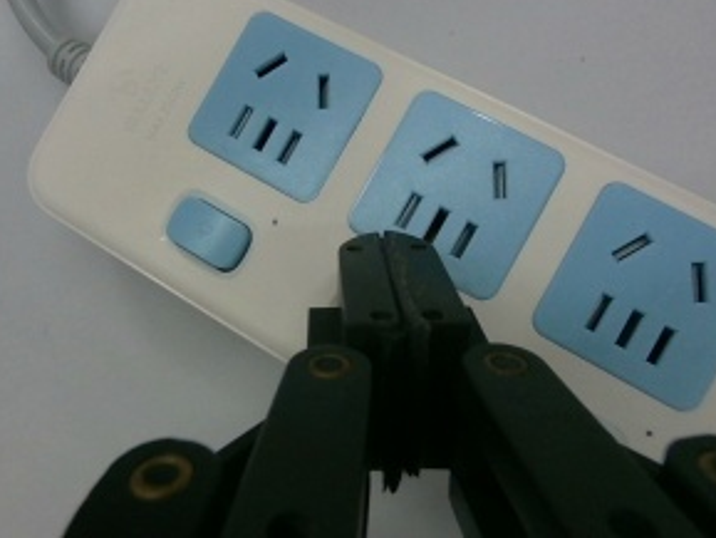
Moving the blue switch toward the power strip: up or down, as seen in the picture?
[1] up [2] down
Answer:
1
Which way, right or left, should the blue switch be shifted to be centred horizontally in the image?
[1] left [2] right
Answer:
2
